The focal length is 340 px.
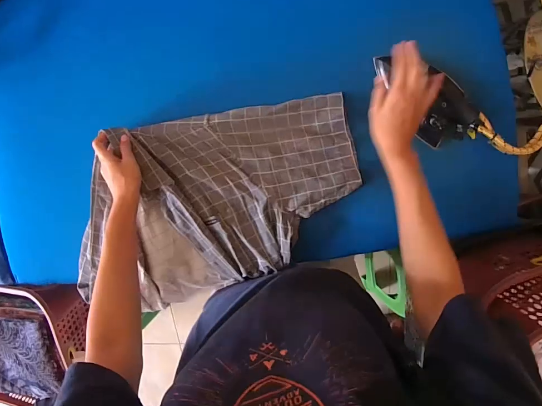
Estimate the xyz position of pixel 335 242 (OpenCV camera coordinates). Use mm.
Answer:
(110, 67, 575)

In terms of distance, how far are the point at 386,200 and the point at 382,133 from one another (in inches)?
4.70

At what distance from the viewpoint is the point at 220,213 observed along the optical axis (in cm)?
60.1

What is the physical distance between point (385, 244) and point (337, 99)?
26.1 centimetres

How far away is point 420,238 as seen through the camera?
41.2cm

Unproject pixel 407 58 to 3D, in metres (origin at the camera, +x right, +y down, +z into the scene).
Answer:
(0.207, -0.216, 0.457)

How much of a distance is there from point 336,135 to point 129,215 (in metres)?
0.374

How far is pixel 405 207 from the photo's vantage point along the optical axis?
17.56 inches

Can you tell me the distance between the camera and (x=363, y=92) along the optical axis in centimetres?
59.2

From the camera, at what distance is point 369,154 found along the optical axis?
0.602 metres

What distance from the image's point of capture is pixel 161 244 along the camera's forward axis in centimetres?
59.1

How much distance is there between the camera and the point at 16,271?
0.625 meters

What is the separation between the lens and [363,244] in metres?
0.538

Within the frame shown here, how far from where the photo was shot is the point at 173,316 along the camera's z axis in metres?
1.437

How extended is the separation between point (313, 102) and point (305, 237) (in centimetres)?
24.0

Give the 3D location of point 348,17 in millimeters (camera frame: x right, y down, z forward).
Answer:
(149, -350, 569)
